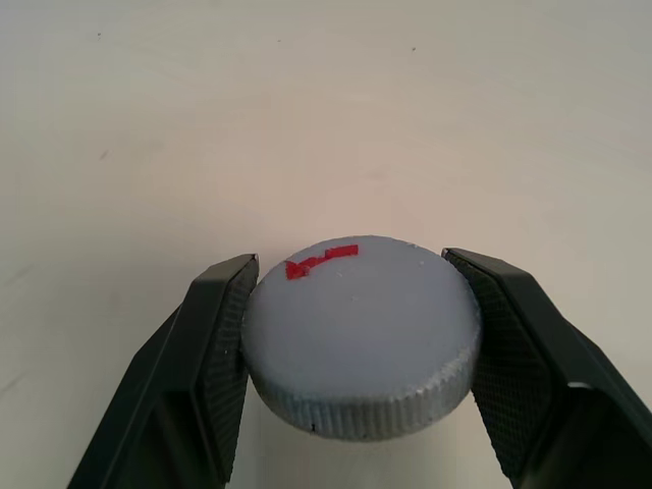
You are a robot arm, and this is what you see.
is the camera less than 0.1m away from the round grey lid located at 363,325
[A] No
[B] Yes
B
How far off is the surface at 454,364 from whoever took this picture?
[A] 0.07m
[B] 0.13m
A
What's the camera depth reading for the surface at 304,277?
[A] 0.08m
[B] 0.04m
A
